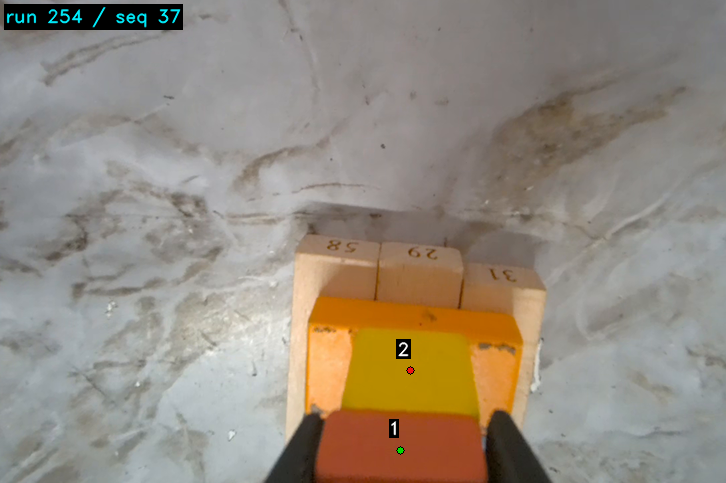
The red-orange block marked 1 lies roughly 0.6 inches from the fingertips.
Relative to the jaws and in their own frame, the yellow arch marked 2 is 0.1 inches right, 0.3 inches up and 0.5 inches forward.
